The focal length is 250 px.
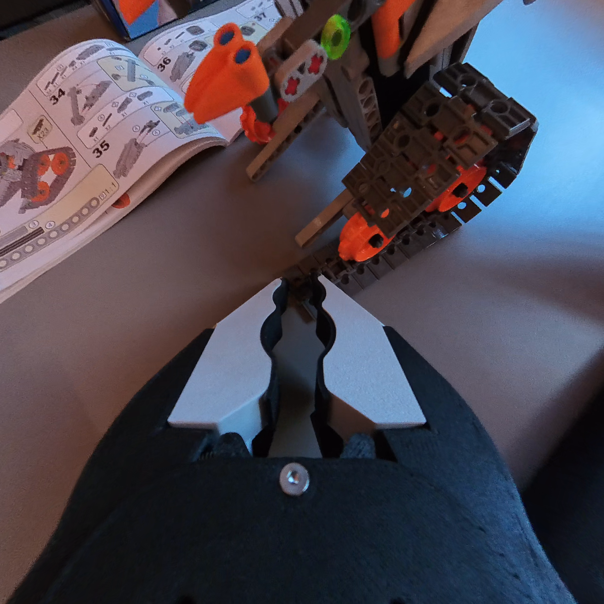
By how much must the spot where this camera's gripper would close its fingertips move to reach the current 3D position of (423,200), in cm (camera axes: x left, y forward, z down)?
(-5.1, -4.7, -2.8)

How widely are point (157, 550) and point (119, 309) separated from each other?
145mm

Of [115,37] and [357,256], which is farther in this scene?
[115,37]

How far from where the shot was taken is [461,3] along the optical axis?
0.236 ft

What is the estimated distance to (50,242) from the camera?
163mm

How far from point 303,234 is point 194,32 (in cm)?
22.1

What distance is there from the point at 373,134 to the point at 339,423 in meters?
0.12

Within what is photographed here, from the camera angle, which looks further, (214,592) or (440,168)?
(440,168)

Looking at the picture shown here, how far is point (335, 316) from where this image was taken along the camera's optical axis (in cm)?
10.1

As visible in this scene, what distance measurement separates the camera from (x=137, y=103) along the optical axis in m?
0.17

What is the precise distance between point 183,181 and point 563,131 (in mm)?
294

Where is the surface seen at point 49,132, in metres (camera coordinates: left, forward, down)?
(0.178, 0.178, -0.119)

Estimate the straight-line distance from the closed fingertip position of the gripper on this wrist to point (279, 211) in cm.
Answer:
5.5

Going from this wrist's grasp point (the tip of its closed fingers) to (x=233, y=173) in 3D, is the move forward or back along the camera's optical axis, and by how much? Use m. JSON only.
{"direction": "forward", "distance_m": 0.030}

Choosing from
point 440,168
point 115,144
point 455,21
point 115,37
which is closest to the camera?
point 455,21

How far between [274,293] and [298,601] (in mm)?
94

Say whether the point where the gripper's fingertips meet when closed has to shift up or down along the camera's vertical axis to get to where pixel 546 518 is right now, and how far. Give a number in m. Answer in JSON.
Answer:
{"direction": "down", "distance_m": 0.111}

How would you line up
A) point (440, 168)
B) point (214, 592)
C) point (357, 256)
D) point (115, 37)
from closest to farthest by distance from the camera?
1. point (214, 592)
2. point (440, 168)
3. point (357, 256)
4. point (115, 37)

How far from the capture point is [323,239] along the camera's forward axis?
168 mm

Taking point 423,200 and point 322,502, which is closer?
point 322,502

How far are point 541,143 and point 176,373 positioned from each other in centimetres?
28.9

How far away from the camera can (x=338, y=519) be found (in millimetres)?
45

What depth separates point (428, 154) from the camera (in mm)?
103

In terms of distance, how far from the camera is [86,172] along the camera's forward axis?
0.560ft

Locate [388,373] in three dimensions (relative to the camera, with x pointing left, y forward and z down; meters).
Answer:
(-0.026, 0.077, 0.022)

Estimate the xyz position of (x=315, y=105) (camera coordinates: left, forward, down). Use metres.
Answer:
(-0.008, 0.146, -0.113)

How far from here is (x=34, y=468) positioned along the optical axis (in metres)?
0.13
